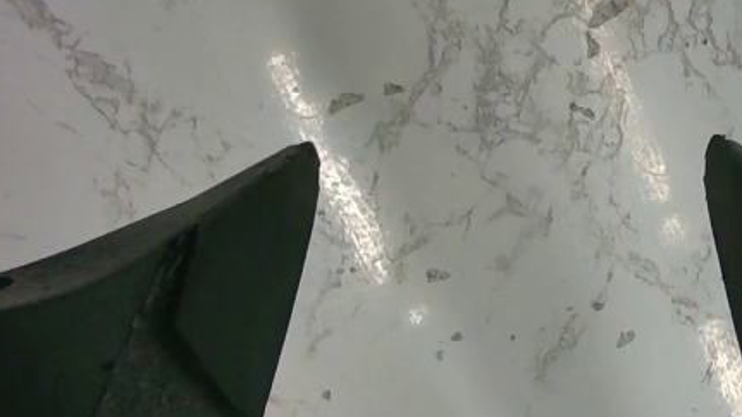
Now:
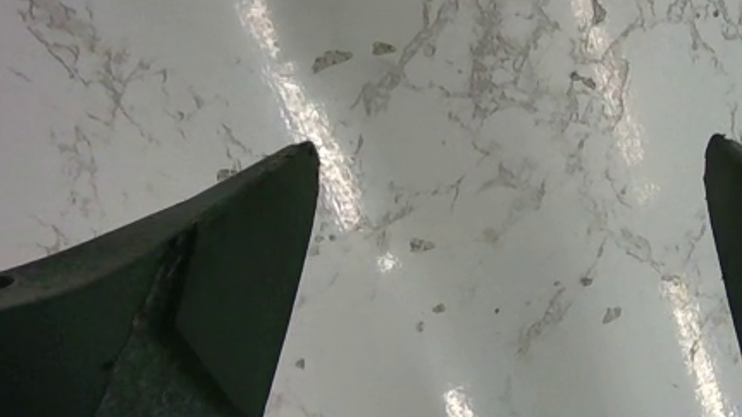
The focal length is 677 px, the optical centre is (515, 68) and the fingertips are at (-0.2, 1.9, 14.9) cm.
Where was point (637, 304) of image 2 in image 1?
[650, 327]
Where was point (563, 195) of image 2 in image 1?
[570, 222]
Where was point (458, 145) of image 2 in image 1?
[467, 177]
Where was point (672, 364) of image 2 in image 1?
[689, 388]
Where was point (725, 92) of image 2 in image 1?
[720, 115]
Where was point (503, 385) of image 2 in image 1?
[523, 412]
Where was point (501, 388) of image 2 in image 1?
[522, 416]
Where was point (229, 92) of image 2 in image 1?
[254, 135]
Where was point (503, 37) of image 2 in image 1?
[504, 73]
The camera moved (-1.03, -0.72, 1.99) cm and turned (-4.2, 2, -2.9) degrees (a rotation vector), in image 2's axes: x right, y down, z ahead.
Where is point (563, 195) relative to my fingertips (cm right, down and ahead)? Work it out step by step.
Match in image 1: (570, 222)
Lens distortion: small
Corrected for the turn = (570, 222) rotated by (4.2, -2, 2.9) degrees = (539, 172)
Parallax in x = 539 - 563 = -24 px
Pixels from centre = 539 - 515 = 24 px
Depth = (focal length × move right - pixels from centre × move ahead) / parallax = (677 × (-1.03) - 24 × 1.99) / (-24) = (-697.31 - 47.76) / (-24) = -745.07 / (-24) = 31.0 cm
Right of the camera = (x - centre x) × depth / focal length = (563 - 515) × 31.0 / 677 = 2.2 cm
Down from the camera = (y - centre y) × depth / focal length = (195 - 68) × 31.0 / 677 = 5.8 cm
Offset = (right, down, depth) - fingertips = (2.2, 5.8, 31.0) - (-0.2, 1.9, 14.9) = (2.4, 3.9, 16.1) cm
Would closing now pinch that exact spot? no
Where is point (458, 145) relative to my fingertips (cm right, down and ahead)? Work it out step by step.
Match in image 1: (467, 177)
Lens distortion: small
Corrected for the turn = (467, 177) rotated by (4.2, -2, 2.9) degrees = (440, 124)
Parallax in y = 124 - 145 = -21 px
Pixels from centre = 124 - 68 = 56 px
Depth = (focal length × move down - pixels from centre × move ahead) / parallax = (677 × (-0.72) - 56 × 1.99) / (-21) = (-487.44 - 111.44) / (-21) = -598.88 / (-21) = 28.5 cm
Right of the camera = (x - centre x) × depth / focal length = (458 - 515) × 28.5 / 677 = -2.4 cm
Down from the camera = (y - centre y) × depth / focal length = (145 - 68) × 28.5 / 677 = 3.2 cm
Offset = (right, down, depth) - fingertips = (-2.4, 3.2, 28.5) - (-0.2, 1.9, 14.9) = (-2.2, 1.3, 13.6) cm
Would closing now pinch that exact spot? no
